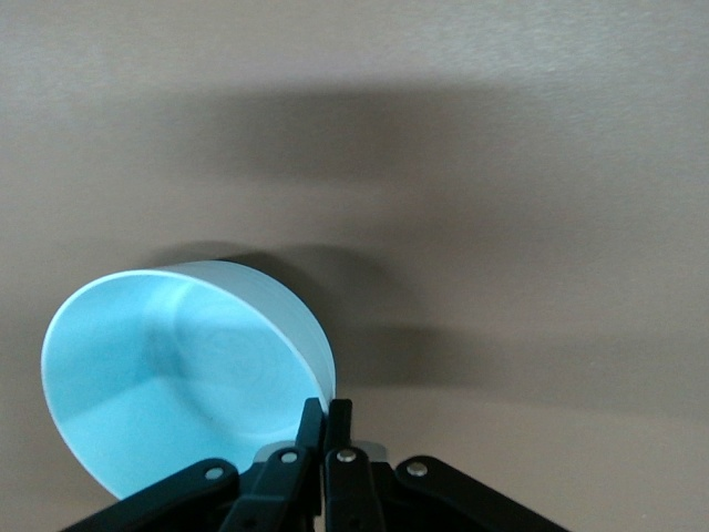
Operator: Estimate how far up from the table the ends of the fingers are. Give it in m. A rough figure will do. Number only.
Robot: 0.04
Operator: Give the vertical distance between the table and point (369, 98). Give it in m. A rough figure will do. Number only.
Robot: 0.00
